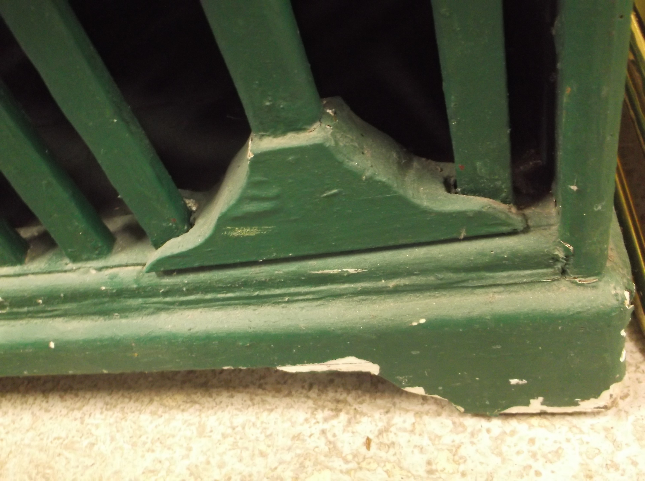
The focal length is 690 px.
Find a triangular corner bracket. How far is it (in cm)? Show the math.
Location: (329, 198)
Edges: (156, 252), (520, 214)
Span in the image = sqrt((520 - 156)**2 + (252 - 214)**2) = 366 px
True span ~ 13.5 cm
Depth = focal length * true span / span in the image = 690 * 13.5 / 366 = 25.5 cm
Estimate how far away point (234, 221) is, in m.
0.260
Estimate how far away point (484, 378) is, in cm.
28.4
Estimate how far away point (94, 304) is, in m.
0.306
